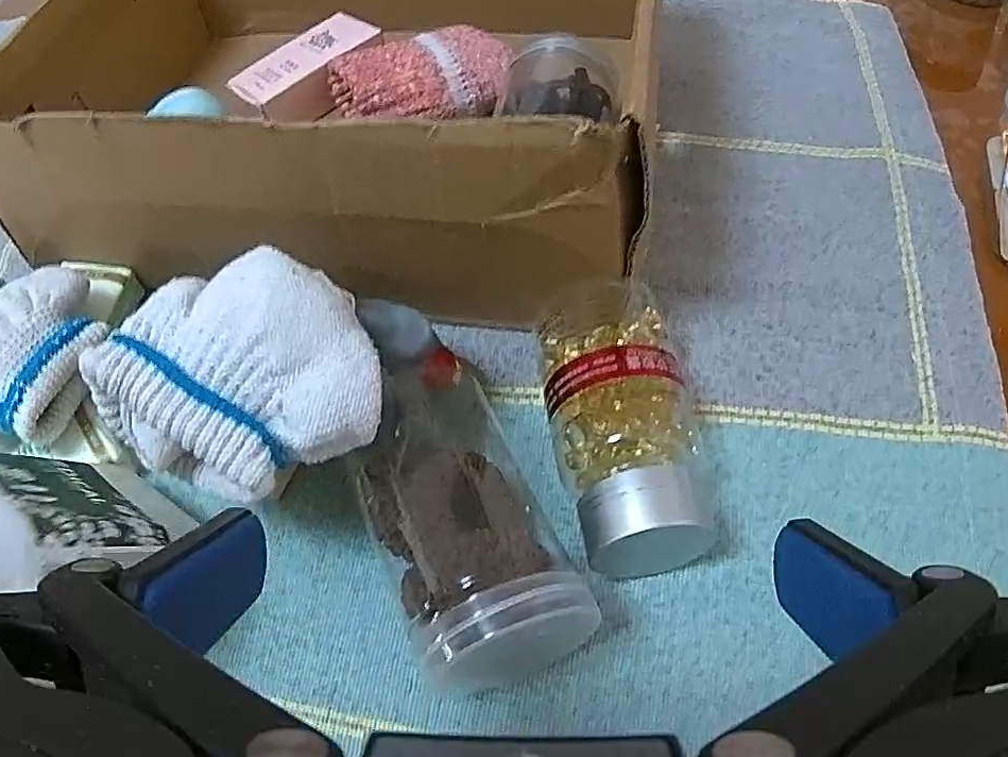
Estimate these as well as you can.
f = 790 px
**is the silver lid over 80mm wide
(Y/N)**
N

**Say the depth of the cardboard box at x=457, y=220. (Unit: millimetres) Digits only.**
244

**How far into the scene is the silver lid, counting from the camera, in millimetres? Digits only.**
209

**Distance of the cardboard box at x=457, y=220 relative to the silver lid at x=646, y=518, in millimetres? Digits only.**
107

